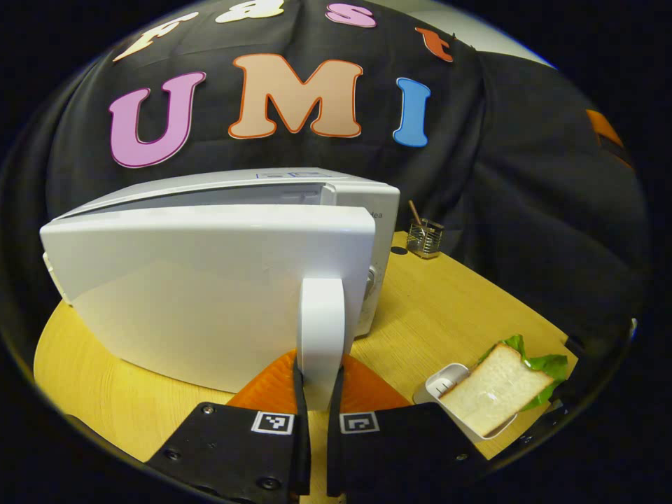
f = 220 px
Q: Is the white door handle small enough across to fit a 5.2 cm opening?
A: yes
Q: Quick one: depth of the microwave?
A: I'd estimate 12.8 cm.
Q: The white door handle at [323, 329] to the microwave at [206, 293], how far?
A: approx 7.9 cm
